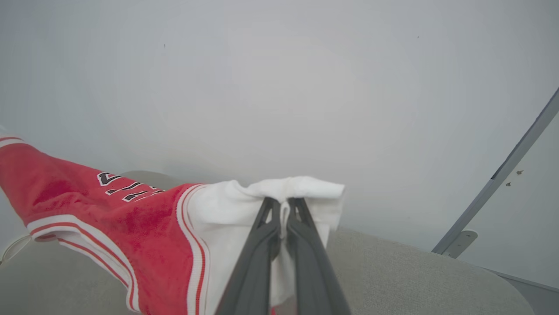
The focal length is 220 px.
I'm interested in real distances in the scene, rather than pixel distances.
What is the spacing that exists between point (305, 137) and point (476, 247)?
63.1 cm

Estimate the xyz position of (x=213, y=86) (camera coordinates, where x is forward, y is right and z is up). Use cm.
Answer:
(54.8, -16.3, 17.8)

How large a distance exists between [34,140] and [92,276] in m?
0.727

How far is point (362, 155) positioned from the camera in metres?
0.518

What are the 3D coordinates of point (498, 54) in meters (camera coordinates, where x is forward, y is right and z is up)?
(0.330, 0.351, 0.165)

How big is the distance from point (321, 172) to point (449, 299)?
1.174 ft

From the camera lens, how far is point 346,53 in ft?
1.336

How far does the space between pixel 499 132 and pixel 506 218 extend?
33.0 cm

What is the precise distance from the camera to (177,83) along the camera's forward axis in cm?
58.0

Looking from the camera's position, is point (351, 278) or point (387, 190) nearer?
point (351, 278)

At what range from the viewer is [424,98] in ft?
1.332

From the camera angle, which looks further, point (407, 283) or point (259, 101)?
point (259, 101)

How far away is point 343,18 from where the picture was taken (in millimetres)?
378

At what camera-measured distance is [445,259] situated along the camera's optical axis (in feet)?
1.465

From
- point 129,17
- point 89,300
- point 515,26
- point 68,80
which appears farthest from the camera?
point 68,80

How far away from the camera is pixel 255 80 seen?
501 mm

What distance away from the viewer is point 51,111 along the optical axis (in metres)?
0.801

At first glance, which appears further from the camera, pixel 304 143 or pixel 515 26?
pixel 304 143

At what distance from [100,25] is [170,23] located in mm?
239

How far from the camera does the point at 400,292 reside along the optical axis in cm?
38.9

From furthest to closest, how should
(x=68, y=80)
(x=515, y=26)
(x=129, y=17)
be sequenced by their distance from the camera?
(x=68, y=80) → (x=129, y=17) → (x=515, y=26)

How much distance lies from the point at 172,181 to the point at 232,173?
0.180 meters

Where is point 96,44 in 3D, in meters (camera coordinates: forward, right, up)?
(0.599, -0.518, 0.321)
